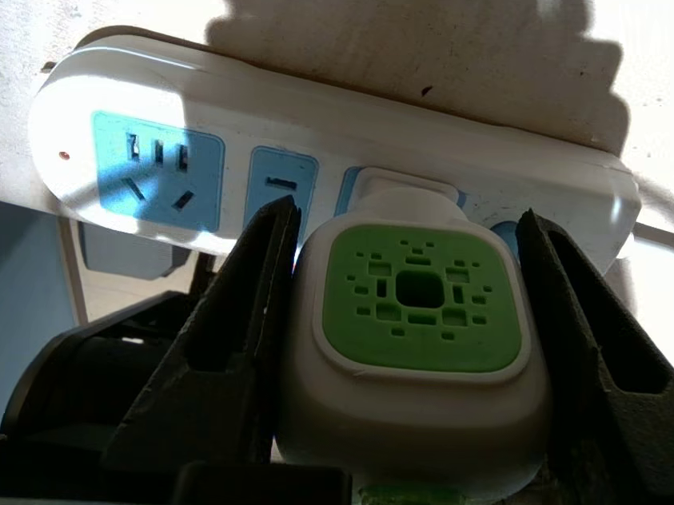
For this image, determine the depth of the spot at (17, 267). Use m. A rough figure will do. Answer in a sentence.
Its depth is about 1.06 m.

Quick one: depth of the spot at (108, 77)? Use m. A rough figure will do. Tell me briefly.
Approximately 0.13 m.

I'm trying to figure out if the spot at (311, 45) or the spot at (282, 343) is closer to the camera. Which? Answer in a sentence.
It looks like the spot at (282, 343) is nearer.

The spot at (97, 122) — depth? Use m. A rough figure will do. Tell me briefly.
Depth: 0.14 m.

